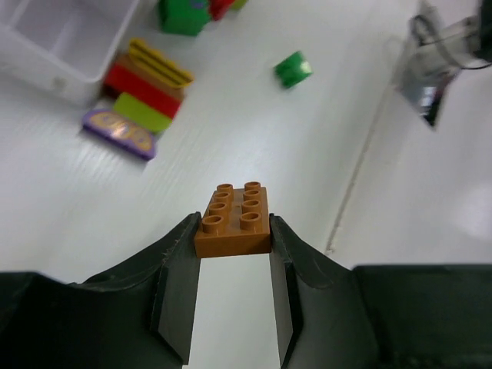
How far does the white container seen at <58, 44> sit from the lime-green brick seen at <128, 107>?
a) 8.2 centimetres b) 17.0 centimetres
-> a
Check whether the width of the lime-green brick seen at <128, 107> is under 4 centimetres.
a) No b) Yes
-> b
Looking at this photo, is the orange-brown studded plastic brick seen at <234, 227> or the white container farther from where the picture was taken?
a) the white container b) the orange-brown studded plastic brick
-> a
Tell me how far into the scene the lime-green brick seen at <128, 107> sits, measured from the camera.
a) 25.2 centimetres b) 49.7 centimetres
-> a
